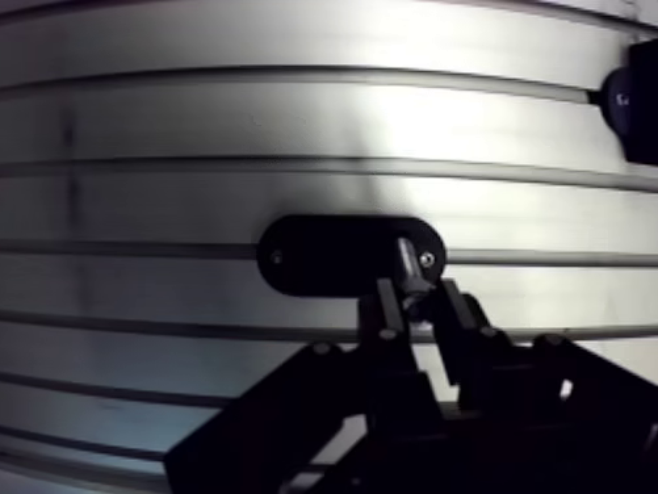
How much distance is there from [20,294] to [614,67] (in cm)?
40.8

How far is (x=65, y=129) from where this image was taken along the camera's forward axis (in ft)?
0.879

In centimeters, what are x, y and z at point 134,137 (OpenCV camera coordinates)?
(-11.1, -6.3, 26.9)

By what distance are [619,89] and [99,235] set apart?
324 mm

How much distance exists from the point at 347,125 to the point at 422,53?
5.8 cm

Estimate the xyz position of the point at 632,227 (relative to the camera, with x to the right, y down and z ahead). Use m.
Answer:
(0.194, -0.013, 0.280)

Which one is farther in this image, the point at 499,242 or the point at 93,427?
the point at 93,427

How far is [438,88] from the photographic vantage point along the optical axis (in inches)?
10.36

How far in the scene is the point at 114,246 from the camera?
28.8cm

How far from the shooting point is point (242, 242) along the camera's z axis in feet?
0.928

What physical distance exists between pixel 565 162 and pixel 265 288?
0.191m

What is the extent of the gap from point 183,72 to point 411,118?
5.16 inches

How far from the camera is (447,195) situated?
0.910 feet

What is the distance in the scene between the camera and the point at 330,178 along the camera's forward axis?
10.85 inches

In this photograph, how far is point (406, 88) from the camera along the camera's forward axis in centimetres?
26.3

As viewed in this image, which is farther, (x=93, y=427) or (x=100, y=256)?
(x=93, y=427)

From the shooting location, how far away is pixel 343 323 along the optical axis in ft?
0.965

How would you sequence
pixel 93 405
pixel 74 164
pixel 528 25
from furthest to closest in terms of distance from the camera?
1. pixel 93 405
2. pixel 74 164
3. pixel 528 25

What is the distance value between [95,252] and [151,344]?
67 mm

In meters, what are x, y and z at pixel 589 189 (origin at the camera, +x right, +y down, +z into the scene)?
(0.158, -0.035, 0.275)

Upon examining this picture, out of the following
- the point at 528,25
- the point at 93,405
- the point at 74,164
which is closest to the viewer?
the point at 528,25

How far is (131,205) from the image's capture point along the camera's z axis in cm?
27.9
